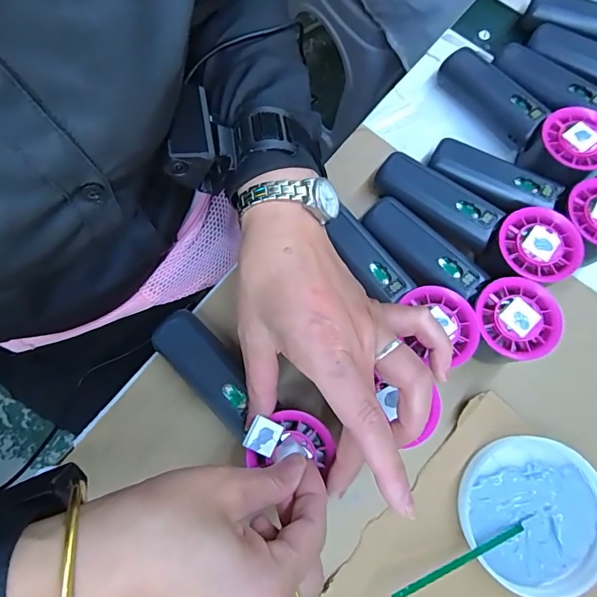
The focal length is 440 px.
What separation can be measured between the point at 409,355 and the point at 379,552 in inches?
6.68

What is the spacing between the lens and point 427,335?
10.49 inches

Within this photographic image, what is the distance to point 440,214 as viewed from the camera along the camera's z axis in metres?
0.348

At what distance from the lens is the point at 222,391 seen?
1.003 feet

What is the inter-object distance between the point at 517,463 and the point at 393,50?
67.3cm

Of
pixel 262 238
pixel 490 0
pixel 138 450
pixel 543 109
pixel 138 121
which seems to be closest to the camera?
pixel 138 121

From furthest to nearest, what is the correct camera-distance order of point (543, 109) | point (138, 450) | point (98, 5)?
point (543, 109) → point (138, 450) → point (98, 5)

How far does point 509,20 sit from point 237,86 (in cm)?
31.5

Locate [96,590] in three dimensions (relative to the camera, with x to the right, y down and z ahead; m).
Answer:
(-0.078, 0.111, 0.170)

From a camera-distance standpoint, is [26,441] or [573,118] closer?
[573,118]

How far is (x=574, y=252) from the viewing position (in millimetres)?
323

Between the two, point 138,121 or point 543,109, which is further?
point 543,109

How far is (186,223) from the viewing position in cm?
36.4

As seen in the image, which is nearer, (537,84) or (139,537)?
(139,537)

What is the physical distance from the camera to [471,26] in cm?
43.0

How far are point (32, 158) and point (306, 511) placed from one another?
217mm

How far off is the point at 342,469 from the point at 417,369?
75mm

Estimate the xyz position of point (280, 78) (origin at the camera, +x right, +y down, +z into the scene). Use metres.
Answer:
(-0.013, -0.147, 0.287)

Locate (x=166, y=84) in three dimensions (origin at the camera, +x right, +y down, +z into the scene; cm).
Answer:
(-6.5, -10.5, 20.7)

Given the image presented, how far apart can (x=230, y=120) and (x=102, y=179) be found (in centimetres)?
11.3

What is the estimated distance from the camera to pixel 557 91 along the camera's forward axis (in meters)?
0.377

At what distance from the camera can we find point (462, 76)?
389 mm

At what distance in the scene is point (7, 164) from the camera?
0.567 feet
